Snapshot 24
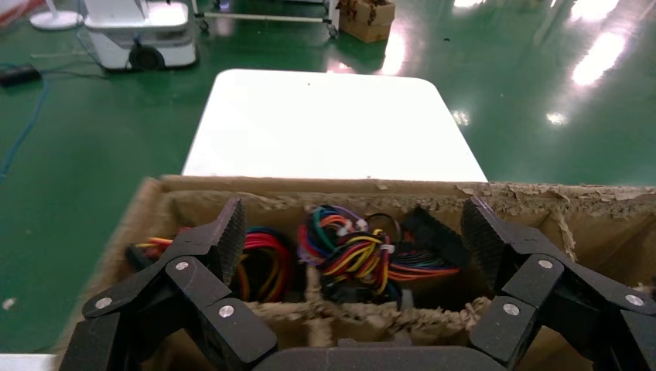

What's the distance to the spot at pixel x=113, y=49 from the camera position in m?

approx. 2.09 m

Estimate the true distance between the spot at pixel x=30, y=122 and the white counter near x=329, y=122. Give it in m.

approx. 1.92 m

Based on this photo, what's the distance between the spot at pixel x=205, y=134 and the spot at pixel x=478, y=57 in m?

approx. 2.65 m

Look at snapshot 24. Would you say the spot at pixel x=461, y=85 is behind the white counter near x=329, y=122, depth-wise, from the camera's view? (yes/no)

yes

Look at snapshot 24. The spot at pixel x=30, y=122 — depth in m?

approx. 1.79 m

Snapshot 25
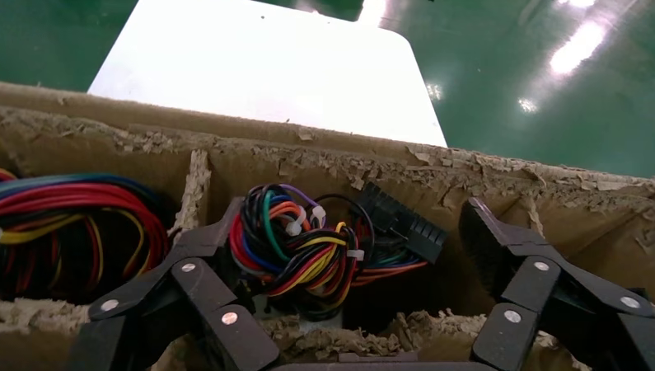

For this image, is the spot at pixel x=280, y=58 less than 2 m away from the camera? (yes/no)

yes

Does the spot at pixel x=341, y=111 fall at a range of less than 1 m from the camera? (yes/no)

yes

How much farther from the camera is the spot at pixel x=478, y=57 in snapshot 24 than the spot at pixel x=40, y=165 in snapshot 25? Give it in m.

2.51 m

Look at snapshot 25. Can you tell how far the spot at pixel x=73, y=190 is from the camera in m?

approx. 0.16 m

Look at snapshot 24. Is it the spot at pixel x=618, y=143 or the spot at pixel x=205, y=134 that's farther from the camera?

the spot at pixel x=618, y=143

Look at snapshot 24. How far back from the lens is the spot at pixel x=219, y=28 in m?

approx. 2.80 m

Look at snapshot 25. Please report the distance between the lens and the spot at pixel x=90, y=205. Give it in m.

approx. 0.16 m

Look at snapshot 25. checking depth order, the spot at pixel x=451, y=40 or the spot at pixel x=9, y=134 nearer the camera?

the spot at pixel x=9, y=134

